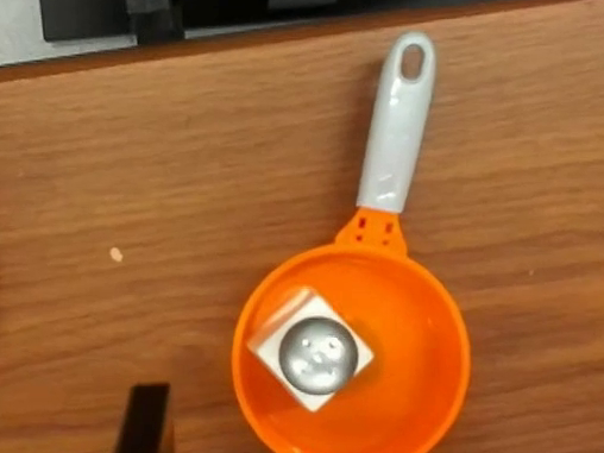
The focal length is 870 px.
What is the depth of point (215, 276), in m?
0.349
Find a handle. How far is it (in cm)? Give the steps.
Pixel: (402, 104)
Opposite edges: (381, 209), (416, 32)
Size in the image = √((416 - 381)² + (209 - 32)²) = 180 px
Real size ≈ 6.3 cm
Distance from the camera = focal length × real size / size in the image = 870 × 6.3 / 180 = 30.4 cm
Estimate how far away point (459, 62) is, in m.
0.337
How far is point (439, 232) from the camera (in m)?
0.349
